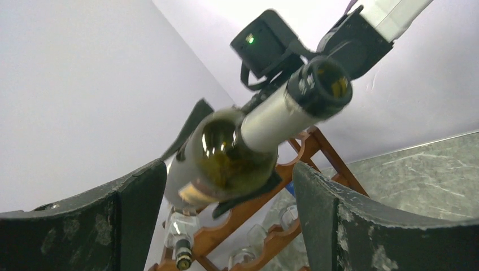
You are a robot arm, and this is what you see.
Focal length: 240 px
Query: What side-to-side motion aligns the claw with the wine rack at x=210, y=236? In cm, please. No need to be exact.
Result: left: 5
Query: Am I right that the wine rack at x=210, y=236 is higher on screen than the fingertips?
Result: no
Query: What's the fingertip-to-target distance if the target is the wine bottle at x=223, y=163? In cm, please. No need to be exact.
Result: 3
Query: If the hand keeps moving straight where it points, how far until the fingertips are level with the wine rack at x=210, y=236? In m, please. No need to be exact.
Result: 0.07
